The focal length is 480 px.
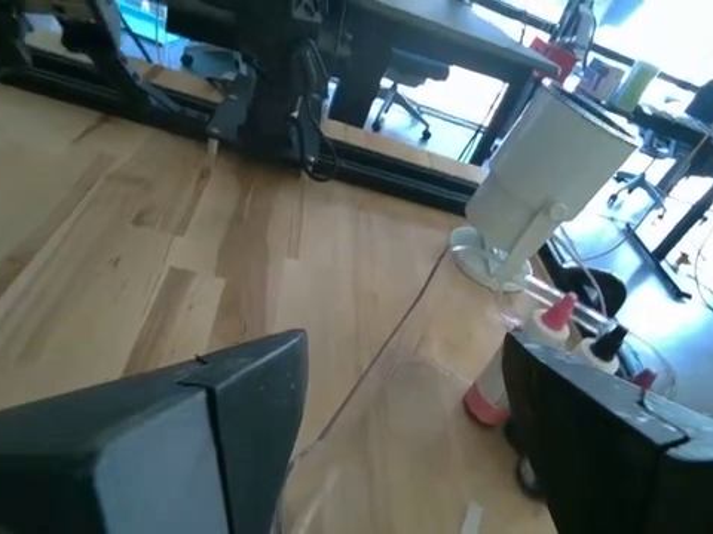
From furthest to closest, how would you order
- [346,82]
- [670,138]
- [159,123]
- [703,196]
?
[703,196]
[670,138]
[346,82]
[159,123]

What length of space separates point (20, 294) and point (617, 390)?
357mm

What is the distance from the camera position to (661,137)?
2312 millimetres

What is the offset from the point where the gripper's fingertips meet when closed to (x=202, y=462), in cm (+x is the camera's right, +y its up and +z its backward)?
(-3.1, -0.4, 5.1)

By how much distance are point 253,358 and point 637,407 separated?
0.061m

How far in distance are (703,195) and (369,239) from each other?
3.013 m

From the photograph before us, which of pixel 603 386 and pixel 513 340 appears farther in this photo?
pixel 513 340

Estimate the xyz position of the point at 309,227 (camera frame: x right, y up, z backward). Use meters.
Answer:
(-0.047, 0.040, -0.488)

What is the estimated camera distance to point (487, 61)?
0.919 meters

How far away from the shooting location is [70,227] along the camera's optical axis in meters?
0.378

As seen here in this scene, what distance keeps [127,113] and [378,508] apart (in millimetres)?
474

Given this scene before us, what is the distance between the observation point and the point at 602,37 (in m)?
3.113

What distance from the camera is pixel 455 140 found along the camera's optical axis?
3382mm

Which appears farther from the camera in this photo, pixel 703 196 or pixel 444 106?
pixel 444 106

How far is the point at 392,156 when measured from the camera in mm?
647

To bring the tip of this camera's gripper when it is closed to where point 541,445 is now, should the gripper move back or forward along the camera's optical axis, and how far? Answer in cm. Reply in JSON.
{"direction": "back", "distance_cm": 2.1}

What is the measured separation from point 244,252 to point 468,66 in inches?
27.07

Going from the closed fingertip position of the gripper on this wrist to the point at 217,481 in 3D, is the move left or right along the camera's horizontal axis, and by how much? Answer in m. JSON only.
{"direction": "left", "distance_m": 0.030}

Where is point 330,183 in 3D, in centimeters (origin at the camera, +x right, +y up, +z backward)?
(-3.0, 10.0, -57.5)

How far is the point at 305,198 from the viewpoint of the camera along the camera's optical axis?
1.737 ft

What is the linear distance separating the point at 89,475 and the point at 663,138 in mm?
2836

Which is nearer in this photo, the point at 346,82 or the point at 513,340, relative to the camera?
the point at 513,340

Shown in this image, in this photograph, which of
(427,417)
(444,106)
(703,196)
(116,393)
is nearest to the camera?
(116,393)

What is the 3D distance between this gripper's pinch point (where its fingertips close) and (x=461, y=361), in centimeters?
31.5

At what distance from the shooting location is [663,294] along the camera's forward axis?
8.574 ft

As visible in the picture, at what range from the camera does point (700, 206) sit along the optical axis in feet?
9.044

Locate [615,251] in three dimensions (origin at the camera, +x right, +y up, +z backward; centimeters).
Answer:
(156.2, 9.4, -286.0)
